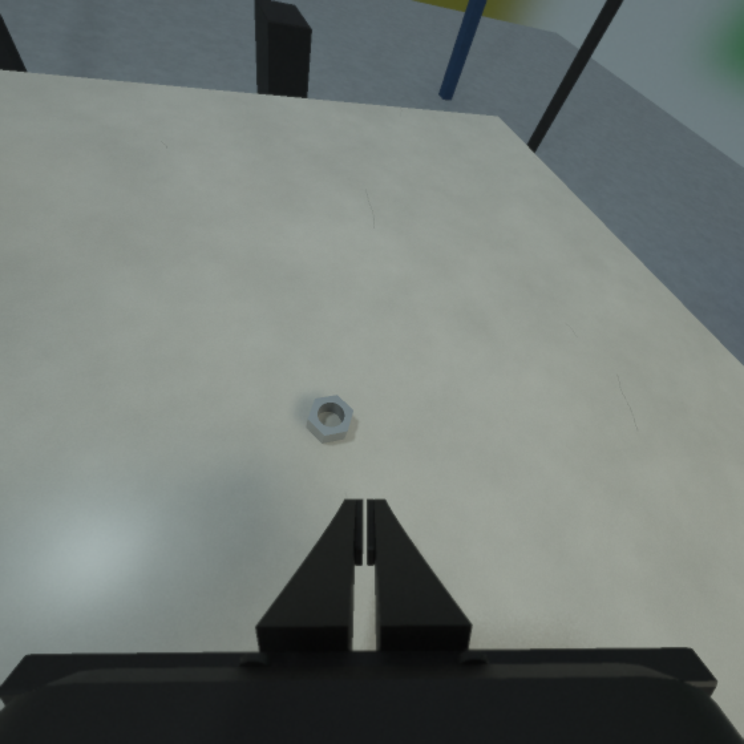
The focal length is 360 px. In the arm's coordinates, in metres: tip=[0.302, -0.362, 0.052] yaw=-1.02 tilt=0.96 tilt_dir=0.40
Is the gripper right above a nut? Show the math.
Nut: pixel (334, 408)
Going straight down, the gripper lands at: (339, 533)
Gap right in the image ≈ -0.006 m
Gap up in the image ≈ 0.055 m
Image right, in the arm's axes = (cos(yaw), sin(yaw)) = (cos(-1.02), sin(-1.02)) = (0.523, -0.852)
Image up, in the arm's axes = (-sin(yaw), cos(yaw)) = (0.852, 0.523)
Move = gap right × image right + gap up × image up = -0.006 × (0.523, -0.852) + 0.055 × (0.852, 0.523) = (0.044, 0.034) m
Target = tip + move = (0.302, -0.362) + (0.044, 0.034) = (0.346, -0.328) m
Distance to move = √(0.044² + 0.034²) = 0.056 m
Lined up (within 0.02 m)? 0.056 ≥ 0.02, so no
